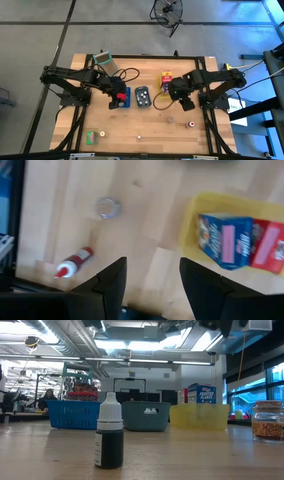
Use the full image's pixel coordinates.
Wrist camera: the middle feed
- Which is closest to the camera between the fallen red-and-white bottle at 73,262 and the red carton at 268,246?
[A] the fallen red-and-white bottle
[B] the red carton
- [B] the red carton
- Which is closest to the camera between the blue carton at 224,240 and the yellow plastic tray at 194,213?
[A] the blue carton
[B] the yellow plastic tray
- [A] the blue carton
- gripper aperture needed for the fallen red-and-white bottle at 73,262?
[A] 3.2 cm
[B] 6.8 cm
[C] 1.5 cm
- [A] 3.2 cm
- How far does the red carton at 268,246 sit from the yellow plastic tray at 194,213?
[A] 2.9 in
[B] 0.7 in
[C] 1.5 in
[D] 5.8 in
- [D] 5.8 in
